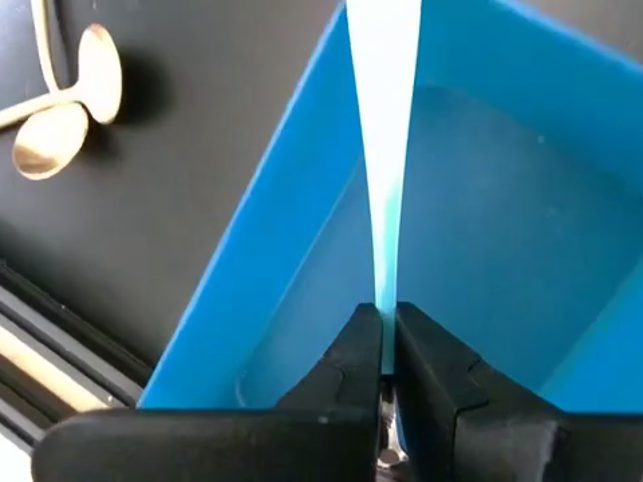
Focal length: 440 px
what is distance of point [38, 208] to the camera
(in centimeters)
Close to 23 cm.
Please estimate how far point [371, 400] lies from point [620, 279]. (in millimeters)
My estimate is 146 mm.
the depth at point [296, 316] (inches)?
The depth is 8 in.
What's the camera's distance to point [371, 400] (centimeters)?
Point [371, 400] sits about 6 cm away.
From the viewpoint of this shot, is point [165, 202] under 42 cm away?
yep
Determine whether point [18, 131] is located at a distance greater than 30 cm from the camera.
nope
